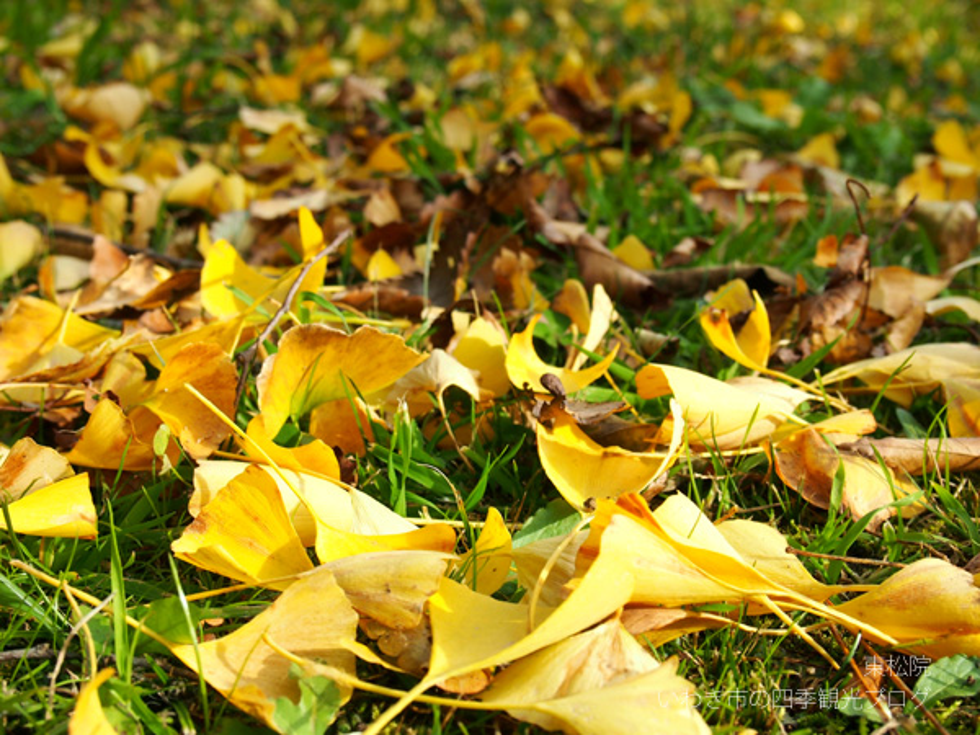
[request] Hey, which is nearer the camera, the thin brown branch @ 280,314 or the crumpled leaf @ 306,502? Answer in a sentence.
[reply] The crumpled leaf is closer to the camera.
